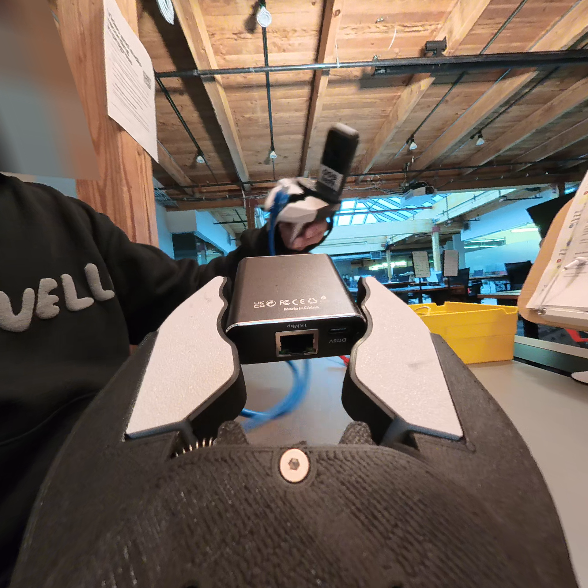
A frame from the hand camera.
Pixel (x=104, y=242) lies at roughly 39.5 centimeters from the camera.
The estimated depth of pixel (x=314, y=377) from the camera is 46.5 centimeters.
From the lens, pixel (x=98, y=269) is about 35.6 centimeters away.
The distance between the lens and pixel (x=507, y=287) is 483.5 centimeters.
Pixel (x=251, y=436) sits deeper in the scene than pixel (x=374, y=369), by 21.5 centimeters.
Pixel (x=404, y=54) sits 277.1 centimeters from the camera.
